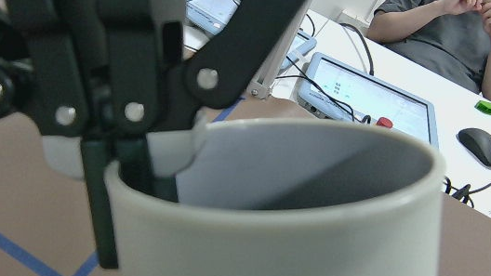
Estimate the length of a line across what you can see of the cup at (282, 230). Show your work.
True size ≈ 8.2 cm
Edge pixels: (115, 230), (439, 230)
Size in the image = 439 − 115 = 324 px
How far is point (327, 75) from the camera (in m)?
0.94
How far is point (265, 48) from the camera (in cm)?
10.5
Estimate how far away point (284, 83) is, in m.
0.90
